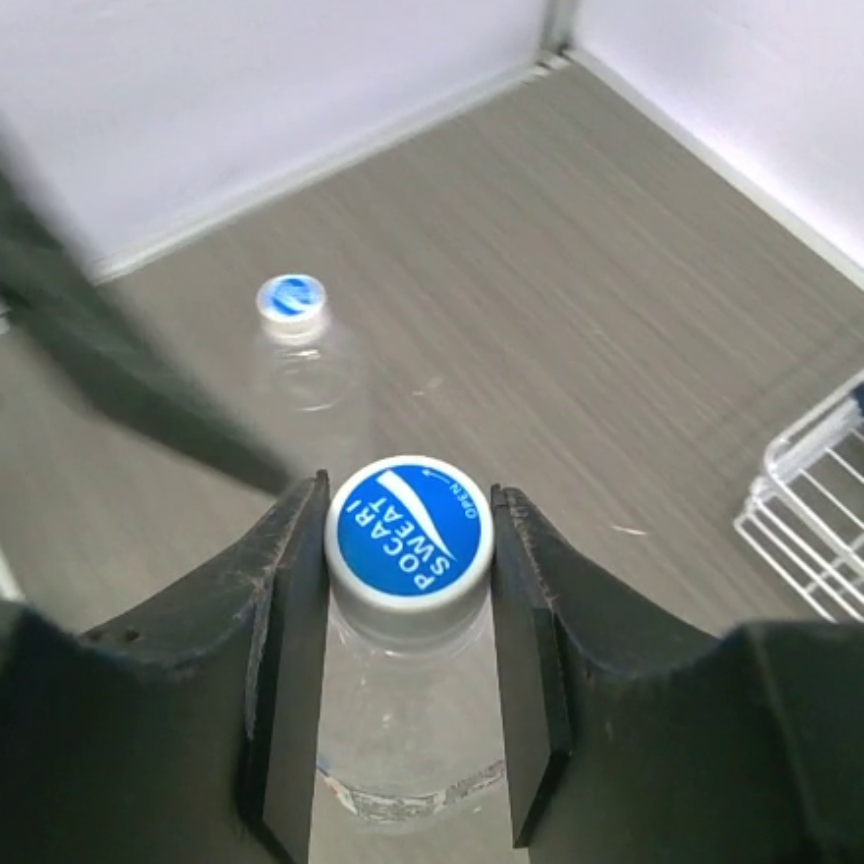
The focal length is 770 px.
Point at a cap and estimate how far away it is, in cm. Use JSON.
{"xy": [411, 519], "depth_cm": 12.9}
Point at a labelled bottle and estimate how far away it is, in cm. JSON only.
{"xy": [311, 362], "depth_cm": 41.0}
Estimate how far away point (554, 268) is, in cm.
67.4
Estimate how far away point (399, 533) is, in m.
0.128
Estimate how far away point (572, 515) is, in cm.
55.8
